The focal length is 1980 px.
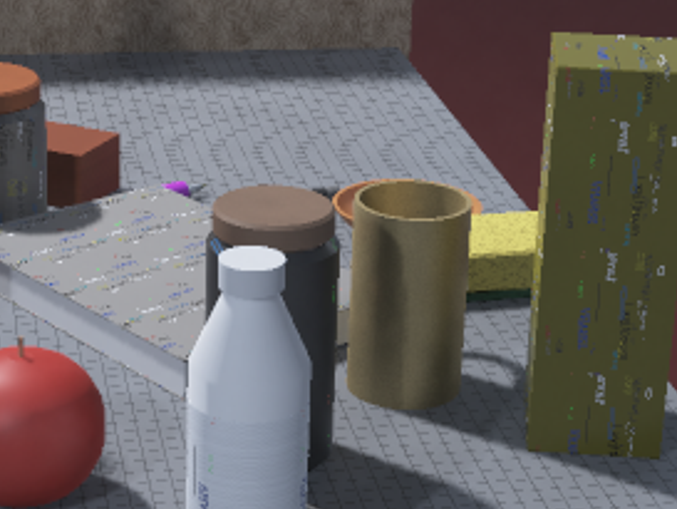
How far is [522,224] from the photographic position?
4.293 feet

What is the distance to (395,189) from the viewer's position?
3.728 ft

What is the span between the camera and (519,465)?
3.485 feet

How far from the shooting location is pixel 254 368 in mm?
872

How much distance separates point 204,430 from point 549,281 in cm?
23.8

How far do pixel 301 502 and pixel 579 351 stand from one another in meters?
0.21

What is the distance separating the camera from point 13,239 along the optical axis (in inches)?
50.08

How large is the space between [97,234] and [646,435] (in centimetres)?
40.4

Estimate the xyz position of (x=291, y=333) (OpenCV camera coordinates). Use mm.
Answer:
(-21, 35, 884)

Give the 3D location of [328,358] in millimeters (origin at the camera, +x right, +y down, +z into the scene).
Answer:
(-5, 54, 1025)

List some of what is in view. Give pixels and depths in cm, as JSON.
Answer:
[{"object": "box", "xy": [608, 242], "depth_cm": 103.0}]

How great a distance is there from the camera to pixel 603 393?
1062 millimetres

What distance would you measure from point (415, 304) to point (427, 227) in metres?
0.05

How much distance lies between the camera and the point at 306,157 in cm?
152.0

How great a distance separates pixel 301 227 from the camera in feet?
3.23
